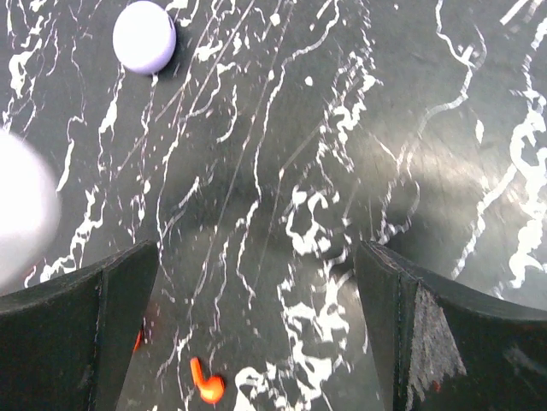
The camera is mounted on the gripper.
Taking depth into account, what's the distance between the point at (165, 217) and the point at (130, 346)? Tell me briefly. The point at (165, 217) and the point at (130, 346) sit about 15 cm from each other.
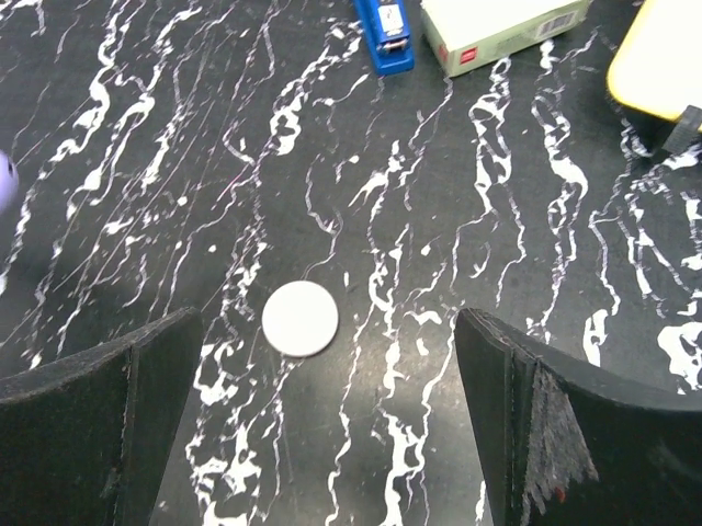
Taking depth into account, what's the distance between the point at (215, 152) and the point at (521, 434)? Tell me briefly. The point at (215, 152) and the point at (521, 434) sit about 31 cm from each other.
